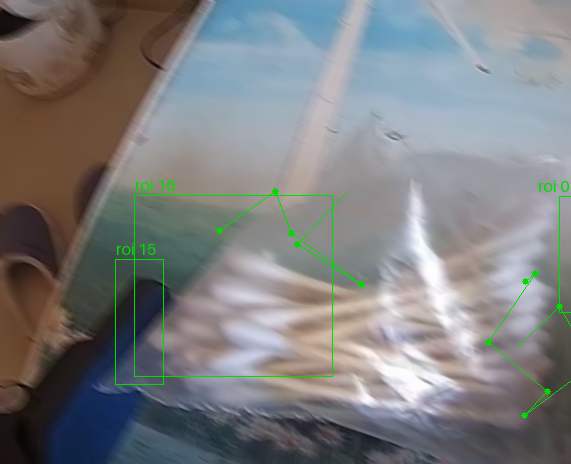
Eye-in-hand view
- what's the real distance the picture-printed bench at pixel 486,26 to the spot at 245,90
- 8.2cm
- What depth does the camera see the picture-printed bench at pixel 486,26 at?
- 15.4cm
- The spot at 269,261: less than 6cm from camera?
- Nope
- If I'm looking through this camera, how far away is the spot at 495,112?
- 13.9cm
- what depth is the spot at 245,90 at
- 16.3cm
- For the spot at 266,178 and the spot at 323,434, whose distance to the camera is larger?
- The spot at 266,178
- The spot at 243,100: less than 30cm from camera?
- Yep
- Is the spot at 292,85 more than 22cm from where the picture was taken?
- Nope
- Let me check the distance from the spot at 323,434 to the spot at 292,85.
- 10.2cm
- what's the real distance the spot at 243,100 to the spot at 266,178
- 3.0cm
